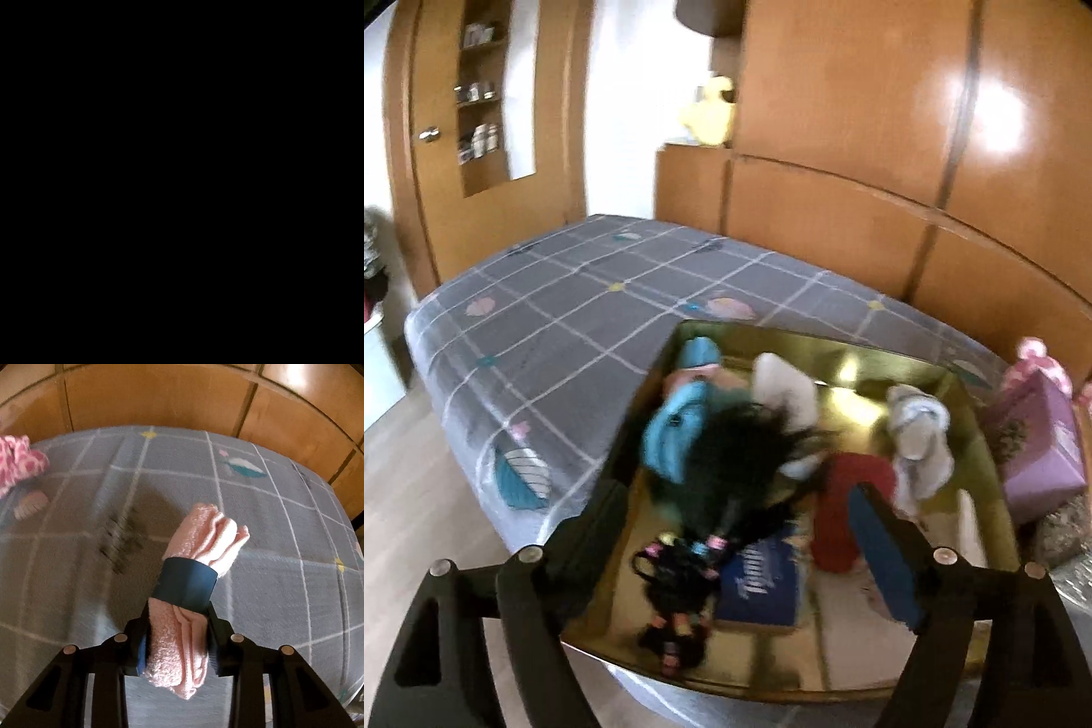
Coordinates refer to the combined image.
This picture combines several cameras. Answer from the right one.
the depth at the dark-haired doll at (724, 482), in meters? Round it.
0.18 meters.
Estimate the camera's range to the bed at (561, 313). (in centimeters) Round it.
41 centimeters.
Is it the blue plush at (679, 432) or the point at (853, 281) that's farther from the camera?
The point at (853, 281).
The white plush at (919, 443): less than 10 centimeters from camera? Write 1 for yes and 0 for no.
0
